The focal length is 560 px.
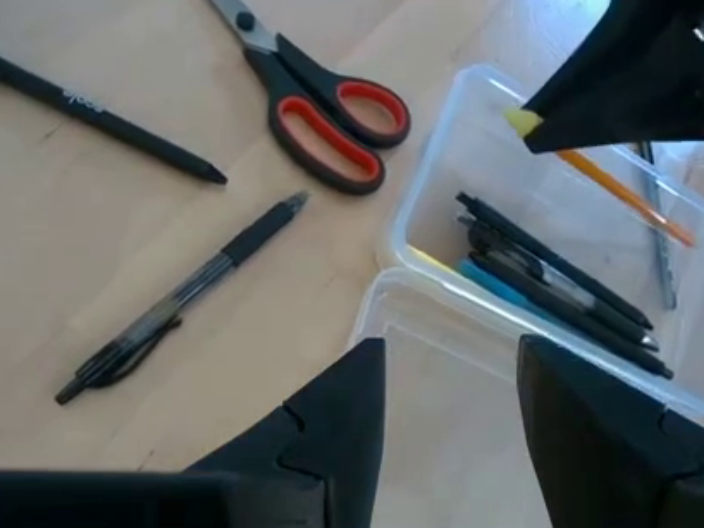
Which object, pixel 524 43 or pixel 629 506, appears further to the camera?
pixel 524 43

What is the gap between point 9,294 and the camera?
0.23 m

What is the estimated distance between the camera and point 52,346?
0.23 m

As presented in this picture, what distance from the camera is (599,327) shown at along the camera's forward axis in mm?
321

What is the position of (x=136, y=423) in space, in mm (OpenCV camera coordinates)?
(-88, 65, 232)

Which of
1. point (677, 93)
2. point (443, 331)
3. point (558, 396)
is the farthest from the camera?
point (443, 331)

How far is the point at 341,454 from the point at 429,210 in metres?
0.26

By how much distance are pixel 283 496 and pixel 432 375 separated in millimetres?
245

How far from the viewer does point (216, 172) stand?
27.6 centimetres

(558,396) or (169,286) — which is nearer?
(558,396)

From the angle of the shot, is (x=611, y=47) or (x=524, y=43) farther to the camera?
(x=524, y=43)

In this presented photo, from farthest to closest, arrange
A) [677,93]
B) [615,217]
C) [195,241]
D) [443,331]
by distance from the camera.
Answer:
[615,217] → [443,331] → [195,241] → [677,93]

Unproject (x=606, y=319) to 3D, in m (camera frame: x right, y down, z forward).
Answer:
(0.152, 0.033, 0.323)

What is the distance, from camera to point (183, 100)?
0.29 metres

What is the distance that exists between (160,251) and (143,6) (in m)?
0.14

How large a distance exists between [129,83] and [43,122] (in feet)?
0.15

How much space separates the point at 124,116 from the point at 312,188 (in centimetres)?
9.7

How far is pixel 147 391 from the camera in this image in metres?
0.24

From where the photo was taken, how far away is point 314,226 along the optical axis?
0.29 meters

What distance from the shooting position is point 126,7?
29.8 cm

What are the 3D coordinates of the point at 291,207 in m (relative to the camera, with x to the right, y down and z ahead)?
(-0.030, -0.029, 0.283)

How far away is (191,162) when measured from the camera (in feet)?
0.89

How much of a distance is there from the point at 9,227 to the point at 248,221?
0.10 metres
